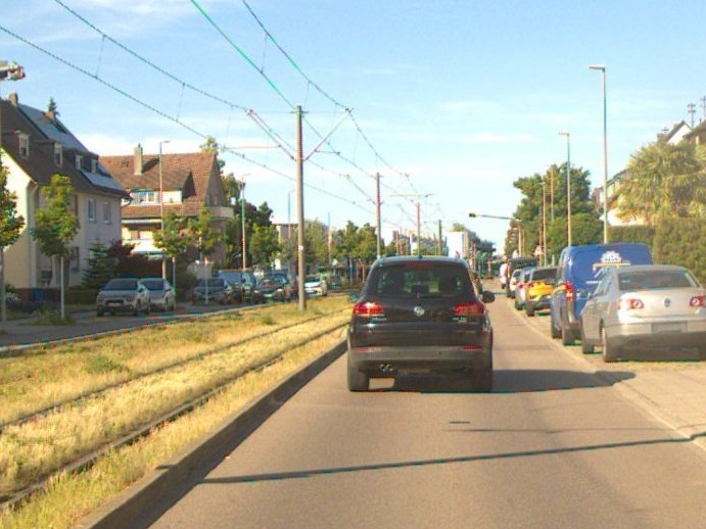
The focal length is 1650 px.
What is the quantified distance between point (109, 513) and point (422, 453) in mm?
4631

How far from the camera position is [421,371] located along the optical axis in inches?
792

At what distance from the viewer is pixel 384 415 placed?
17472 mm

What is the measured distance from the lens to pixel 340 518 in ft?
33.6

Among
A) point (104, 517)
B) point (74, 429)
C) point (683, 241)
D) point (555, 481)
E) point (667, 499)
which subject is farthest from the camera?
point (683, 241)

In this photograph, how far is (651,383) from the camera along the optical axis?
21003mm

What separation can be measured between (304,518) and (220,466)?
2.89m

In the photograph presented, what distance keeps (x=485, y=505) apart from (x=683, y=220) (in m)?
38.4

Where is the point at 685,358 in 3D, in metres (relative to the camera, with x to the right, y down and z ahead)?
(5.31, 1.44, 26.14)

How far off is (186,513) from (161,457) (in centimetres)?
265

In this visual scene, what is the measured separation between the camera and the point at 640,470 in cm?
1251

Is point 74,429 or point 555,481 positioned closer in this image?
point 555,481

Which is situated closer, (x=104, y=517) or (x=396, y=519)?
(x=104, y=517)

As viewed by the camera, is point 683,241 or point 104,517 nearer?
point 104,517

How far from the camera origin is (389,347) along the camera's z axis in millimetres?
19787

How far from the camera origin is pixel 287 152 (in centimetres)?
5970

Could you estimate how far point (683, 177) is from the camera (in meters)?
53.4

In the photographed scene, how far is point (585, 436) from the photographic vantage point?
595 inches

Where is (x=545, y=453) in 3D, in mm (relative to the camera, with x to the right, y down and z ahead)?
(1617, 1515, 13781)

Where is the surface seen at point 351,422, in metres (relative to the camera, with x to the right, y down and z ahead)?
(0.00, 1.52, 16.65)

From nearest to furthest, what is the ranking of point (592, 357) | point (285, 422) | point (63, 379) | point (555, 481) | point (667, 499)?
1. point (667, 499)
2. point (555, 481)
3. point (285, 422)
4. point (63, 379)
5. point (592, 357)

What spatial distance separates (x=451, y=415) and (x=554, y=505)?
6621mm

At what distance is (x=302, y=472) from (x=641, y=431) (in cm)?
407
